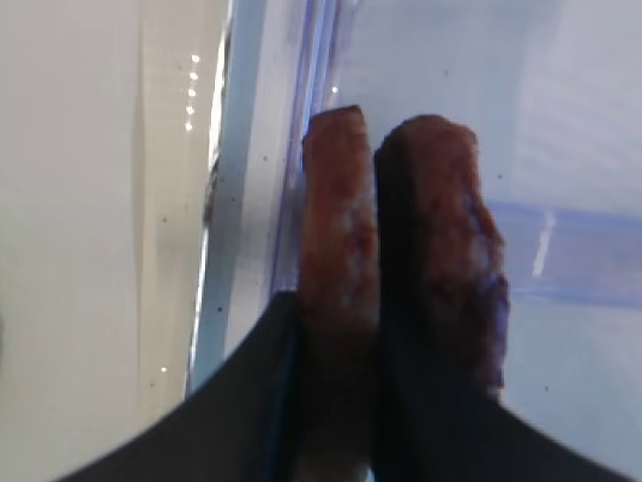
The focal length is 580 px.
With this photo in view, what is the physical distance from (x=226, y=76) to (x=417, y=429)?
0.447 feet

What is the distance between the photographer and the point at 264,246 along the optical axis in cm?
19.7

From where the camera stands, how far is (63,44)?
17.2 centimetres

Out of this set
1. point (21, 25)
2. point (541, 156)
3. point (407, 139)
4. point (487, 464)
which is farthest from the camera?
point (541, 156)

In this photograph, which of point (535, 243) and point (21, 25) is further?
point (535, 243)

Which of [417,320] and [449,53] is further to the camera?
[449,53]

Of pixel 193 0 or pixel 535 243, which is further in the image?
pixel 535 243

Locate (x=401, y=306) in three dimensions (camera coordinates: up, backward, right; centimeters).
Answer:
(-1.2, -11.1, 1.5)

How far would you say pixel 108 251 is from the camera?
0.19 metres

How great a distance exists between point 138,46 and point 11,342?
10.5 centimetres

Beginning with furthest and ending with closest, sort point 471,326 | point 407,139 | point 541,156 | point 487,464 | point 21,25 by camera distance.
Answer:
point 541,156 > point 21,25 > point 407,139 > point 471,326 > point 487,464

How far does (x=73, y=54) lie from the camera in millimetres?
173

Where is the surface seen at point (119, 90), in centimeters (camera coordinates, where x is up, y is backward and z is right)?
(4.5, -17.7, -6.1)

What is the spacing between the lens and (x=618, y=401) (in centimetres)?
22.7

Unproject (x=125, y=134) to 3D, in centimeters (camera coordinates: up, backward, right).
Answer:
(3.3, -18.1, -6.0)

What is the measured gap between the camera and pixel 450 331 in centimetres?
10.3

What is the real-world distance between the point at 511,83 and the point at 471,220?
0.10 metres

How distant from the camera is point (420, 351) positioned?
0.09 m

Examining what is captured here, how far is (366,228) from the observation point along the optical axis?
10.3 centimetres

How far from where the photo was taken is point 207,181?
0.19m

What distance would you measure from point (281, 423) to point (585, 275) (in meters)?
0.16

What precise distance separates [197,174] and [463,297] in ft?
0.36

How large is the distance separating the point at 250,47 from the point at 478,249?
0.11 meters
